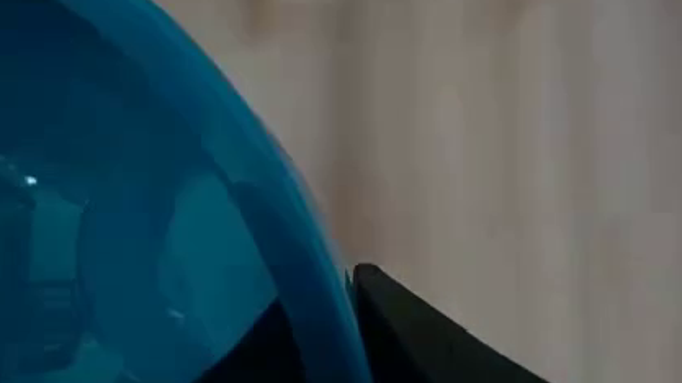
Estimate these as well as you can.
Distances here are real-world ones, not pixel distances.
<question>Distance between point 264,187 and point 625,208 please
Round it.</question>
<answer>12 in</answer>
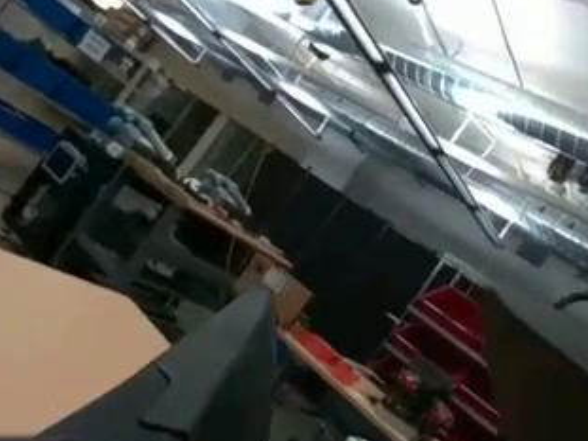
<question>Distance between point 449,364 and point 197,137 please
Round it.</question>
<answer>108 in</answer>
